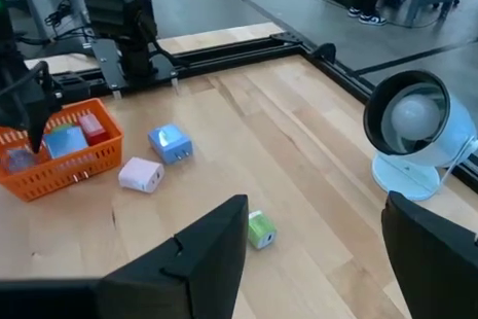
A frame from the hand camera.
Suppose the image were accidentally flipped top-to-bottom. On which side of centre would the red block at 96,134 then be, right or left? -> left
If you sort the red block at 96,134 and the blue block at 171,143 by x ascending, which is at index 0, the blue block at 171,143 or the red block at 96,134? -> the red block
